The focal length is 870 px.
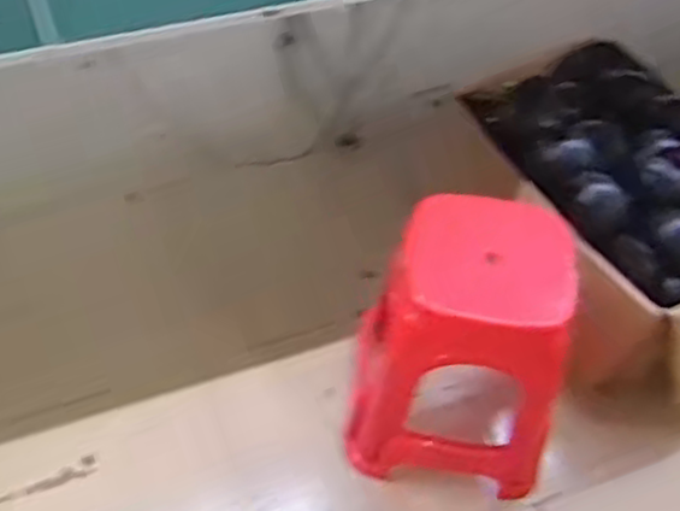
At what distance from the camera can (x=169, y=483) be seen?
1614 millimetres

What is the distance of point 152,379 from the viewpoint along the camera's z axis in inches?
70.61

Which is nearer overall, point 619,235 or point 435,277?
point 435,277

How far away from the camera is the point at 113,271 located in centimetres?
177.6

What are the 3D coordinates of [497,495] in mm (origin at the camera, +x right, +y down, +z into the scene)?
(282, 429, 1569)

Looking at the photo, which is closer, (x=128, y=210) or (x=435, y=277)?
(x=435, y=277)

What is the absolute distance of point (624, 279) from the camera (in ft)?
5.18

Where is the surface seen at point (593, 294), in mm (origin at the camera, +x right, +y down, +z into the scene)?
(478, 74, 1652)

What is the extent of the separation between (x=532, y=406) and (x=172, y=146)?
35.16 inches

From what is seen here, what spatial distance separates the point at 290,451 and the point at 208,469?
6.23 inches

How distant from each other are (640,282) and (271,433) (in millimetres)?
758

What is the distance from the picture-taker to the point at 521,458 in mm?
1517

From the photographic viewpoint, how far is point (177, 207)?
181.3 centimetres

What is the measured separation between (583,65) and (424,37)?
0.42 meters

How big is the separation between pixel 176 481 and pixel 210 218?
539 millimetres

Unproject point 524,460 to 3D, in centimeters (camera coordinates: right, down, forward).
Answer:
(31.7, 35.4, 151.3)

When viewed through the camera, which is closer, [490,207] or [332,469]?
[490,207]

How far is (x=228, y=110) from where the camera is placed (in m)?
1.81

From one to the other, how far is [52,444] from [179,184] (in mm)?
570

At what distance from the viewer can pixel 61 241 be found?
1733 millimetres

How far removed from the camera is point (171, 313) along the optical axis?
1.80m
